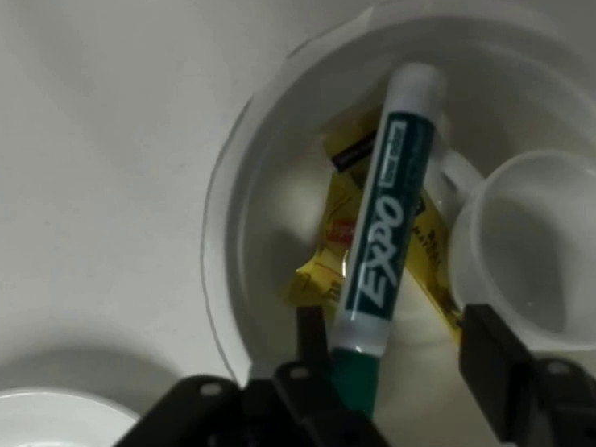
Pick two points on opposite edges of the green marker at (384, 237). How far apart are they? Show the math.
Real size ≈ 1.5 cm
Edges: (355, 230), (409, 243)
Size in the image = √((409 − 355)² + (243 − 230)²) = 56 px
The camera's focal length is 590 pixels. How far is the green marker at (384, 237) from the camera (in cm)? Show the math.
Distance = focal length × real size ÷ size in the image = 590 × 1.5 ÷ 56 = 15.8 cm
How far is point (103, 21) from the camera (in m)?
0.211
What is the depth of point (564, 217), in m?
0.184
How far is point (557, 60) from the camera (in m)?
0.181
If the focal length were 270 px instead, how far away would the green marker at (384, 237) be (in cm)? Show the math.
Distance = focal length × real size ÷ size in the image = 270 × 1.5 ÷ 56 = 7.2 cm
